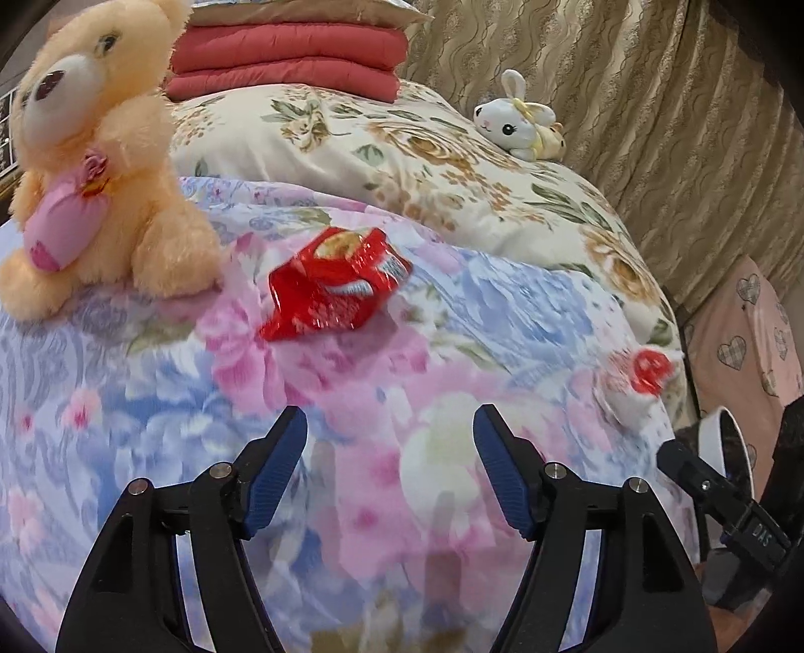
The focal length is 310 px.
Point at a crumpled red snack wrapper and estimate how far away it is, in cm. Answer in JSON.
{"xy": [334, 284], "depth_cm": 14.0}
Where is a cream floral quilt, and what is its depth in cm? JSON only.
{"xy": [427, 166], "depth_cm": 36.3}
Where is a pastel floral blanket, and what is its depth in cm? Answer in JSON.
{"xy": [151, 402], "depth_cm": 12.0}
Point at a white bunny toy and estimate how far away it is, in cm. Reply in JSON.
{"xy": [520, 118], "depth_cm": 50.5}
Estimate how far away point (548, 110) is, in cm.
48.1
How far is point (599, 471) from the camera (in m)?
0.155
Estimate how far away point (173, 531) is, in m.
0.056
